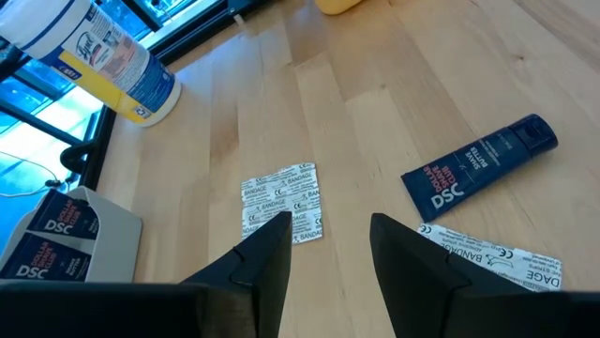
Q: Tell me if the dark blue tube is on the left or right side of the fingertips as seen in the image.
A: right
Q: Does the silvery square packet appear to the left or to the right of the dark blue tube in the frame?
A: left
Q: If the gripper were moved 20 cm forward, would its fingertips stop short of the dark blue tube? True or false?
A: false
